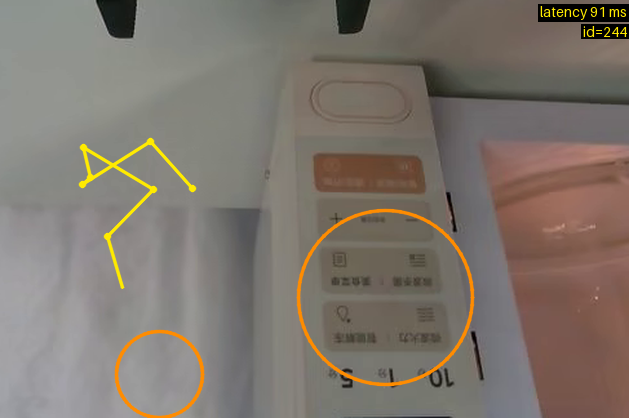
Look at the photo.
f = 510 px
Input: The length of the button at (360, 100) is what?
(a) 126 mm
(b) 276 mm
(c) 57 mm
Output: c
